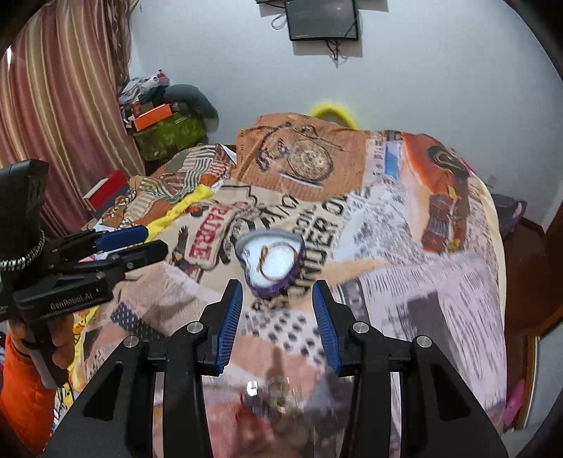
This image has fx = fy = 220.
real distance the yellow cloth seen at (202, 193) to the purple-rimmed tin seen at (260, 291) (m):
0.409
the yellow cloth seen at (202, 193) z-depth (m):
0.588
the purple-rimmed tin/the newspaper-print blanket seen at (397, 226) closer to camera:
purple-rimmed tin
width (the purple-rimmed tin) (m):
0.088
